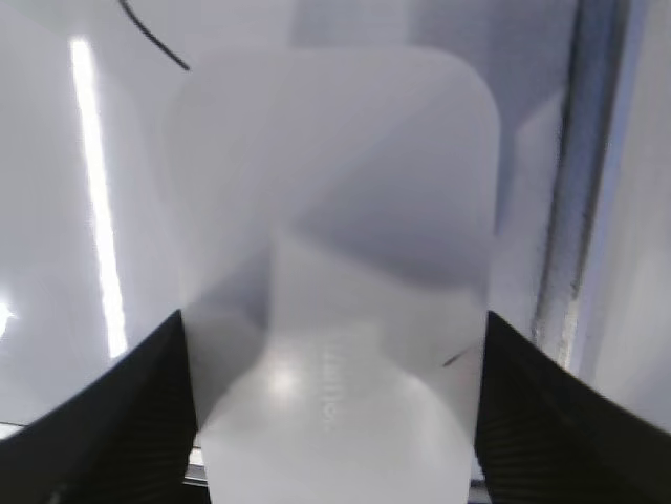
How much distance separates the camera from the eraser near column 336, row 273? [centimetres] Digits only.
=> 9.7
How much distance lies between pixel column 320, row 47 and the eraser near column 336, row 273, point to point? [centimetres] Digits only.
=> 10.7
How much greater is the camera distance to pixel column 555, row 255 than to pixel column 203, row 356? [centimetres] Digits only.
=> 8.7
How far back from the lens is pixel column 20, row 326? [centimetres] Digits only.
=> 25.1
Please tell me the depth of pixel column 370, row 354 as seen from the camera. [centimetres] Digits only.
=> 10.2
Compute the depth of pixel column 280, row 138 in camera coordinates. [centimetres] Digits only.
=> 9.1
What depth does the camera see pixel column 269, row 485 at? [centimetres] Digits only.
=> 10.9
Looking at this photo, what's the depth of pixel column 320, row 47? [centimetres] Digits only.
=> 17.7
